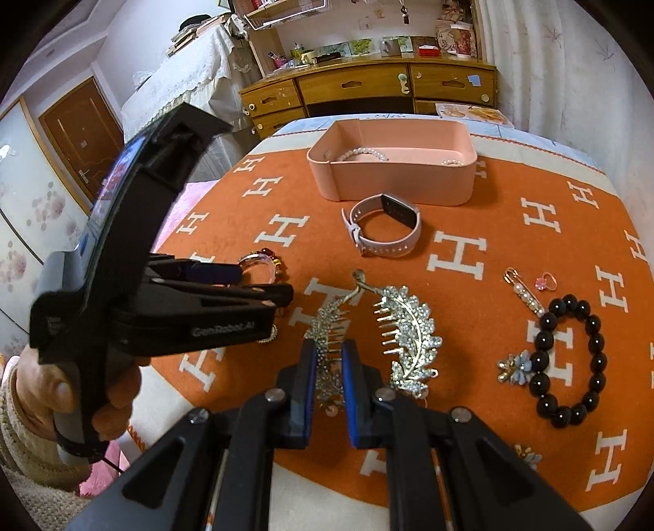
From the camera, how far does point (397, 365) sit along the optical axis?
10.9 centimetres

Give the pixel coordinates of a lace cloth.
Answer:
(184, 78)

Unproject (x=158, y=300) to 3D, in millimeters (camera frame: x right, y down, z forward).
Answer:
(-71, 8, 88)

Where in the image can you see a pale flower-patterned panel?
(25, 213)

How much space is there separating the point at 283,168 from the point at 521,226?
322mm

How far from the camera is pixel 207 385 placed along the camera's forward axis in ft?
0.57

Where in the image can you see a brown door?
[84, 143]

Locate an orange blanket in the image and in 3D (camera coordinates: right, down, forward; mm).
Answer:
[491,196], at (170, -88, 210)

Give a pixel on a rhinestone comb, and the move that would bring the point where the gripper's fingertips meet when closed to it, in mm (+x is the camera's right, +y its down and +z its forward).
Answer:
[327,323], offset (-1, -14, 6)

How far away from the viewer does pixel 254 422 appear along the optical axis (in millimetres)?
65

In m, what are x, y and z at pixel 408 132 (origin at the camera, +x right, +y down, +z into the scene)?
(0.105, -0.196, 0.276)

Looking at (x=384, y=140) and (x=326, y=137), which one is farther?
(x=384, y=140)

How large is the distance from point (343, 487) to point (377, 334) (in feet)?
0.34

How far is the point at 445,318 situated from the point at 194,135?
178 millimetres

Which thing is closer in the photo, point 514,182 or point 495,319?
point 495,319

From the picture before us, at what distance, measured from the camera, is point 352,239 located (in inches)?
8.12

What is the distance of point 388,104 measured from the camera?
2.765 ft

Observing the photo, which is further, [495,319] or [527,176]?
[527,176]

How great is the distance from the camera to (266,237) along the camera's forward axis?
25.5 cm

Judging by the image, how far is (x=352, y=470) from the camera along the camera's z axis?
0.12 meters

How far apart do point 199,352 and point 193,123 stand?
183 millimetres

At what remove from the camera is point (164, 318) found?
8.0cm

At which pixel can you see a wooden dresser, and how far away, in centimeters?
(368,88), 79.2 centimeters
